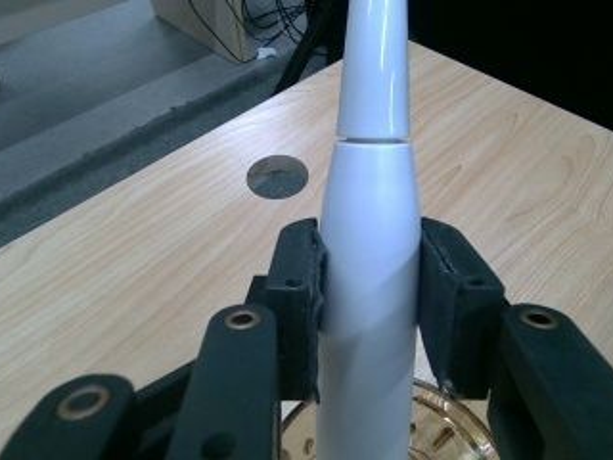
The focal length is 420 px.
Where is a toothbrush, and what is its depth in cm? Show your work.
Location: (370, 215)
Edge pixels: (320, 229), (418, 231)
Size in the image = sqrt((418 - 320)^2 + (231 - 229)^2) = 98 px
Physical size ≈ 2.1 cm
Distance = focal length * physical size / size in the image = 420 * 2.1 / 98 = 9.0 cm
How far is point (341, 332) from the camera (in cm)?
9.2
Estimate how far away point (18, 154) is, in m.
1.219
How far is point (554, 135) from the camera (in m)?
0.361
